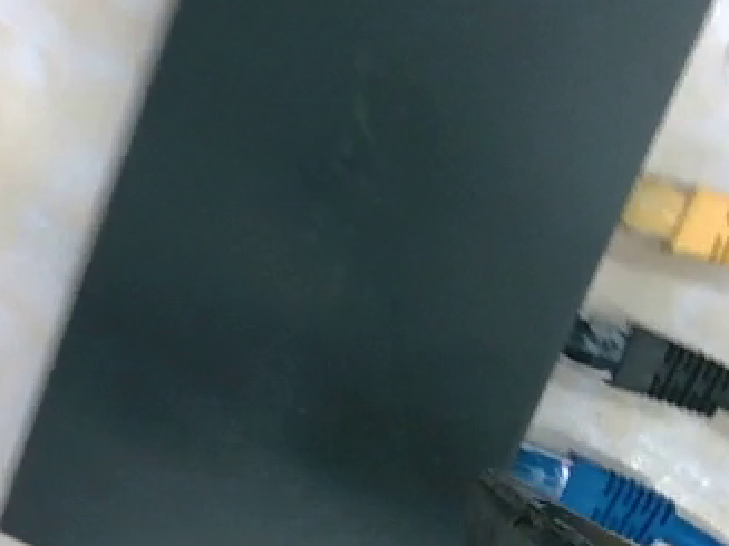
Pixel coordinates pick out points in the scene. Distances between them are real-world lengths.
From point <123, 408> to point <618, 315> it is 109 mm.
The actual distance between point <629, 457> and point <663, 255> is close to 44 mm.
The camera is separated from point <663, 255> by 222 mm.
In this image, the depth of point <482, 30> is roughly 200 mm.
